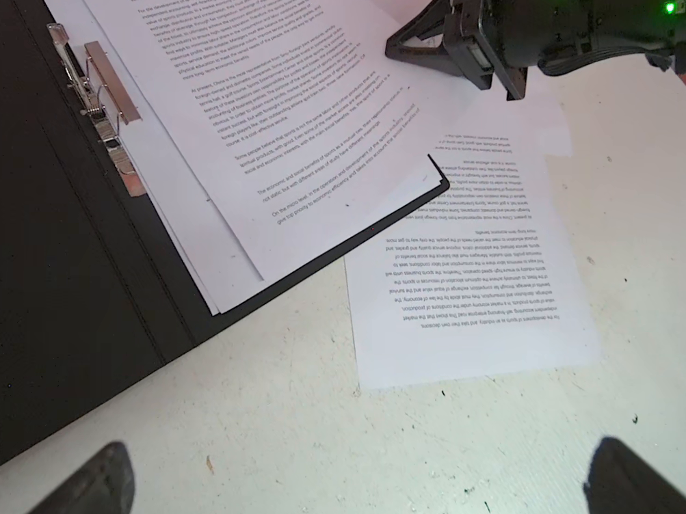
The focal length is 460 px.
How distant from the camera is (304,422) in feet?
0.968

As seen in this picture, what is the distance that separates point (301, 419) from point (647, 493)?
0.777 feet

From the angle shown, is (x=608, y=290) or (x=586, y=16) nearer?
(x=586, y=16)

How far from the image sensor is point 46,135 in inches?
12.08

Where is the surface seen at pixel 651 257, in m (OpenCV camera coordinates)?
(0.290, -0.001, 0.424)

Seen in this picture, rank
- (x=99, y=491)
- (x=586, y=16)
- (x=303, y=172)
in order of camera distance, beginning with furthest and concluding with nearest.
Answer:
(x=303, y=172) → (x=586, y=16) → (x=99, y=491)

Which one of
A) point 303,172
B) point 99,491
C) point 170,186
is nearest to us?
point 99,491

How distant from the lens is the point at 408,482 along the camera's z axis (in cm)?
30.0

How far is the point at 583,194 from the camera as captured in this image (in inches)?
16.90

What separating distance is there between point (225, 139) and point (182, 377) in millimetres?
163

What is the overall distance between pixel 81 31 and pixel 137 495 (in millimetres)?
305

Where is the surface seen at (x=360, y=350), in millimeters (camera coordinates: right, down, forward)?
(12, 57, 320)

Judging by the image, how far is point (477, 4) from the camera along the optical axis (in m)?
0.279

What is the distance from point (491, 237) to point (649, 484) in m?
0.317

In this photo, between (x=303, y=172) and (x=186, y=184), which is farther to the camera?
(x=303, y=172)

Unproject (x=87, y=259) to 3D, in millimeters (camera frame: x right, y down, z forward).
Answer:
(-156, 0, 288)

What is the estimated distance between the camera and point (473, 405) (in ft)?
1.078

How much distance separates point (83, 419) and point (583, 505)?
0.321m

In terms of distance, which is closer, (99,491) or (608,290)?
(99,491)

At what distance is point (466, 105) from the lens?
42.9 centimetres

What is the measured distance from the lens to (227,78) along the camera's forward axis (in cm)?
36.5

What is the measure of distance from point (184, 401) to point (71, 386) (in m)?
0.060

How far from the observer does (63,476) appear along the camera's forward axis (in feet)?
0.834
